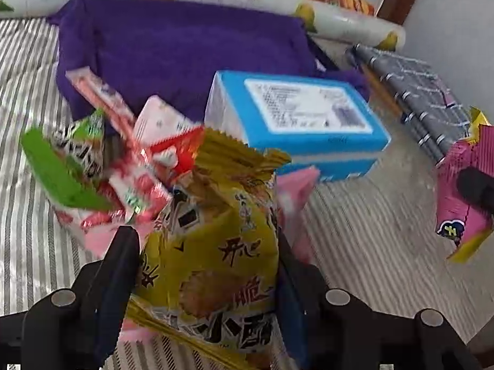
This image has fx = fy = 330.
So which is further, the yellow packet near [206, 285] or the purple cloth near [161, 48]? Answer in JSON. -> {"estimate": "purple cloth"}
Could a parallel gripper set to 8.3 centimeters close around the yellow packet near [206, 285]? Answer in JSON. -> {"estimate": true}
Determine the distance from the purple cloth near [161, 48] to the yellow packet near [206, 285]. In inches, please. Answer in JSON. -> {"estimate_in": 13.6}
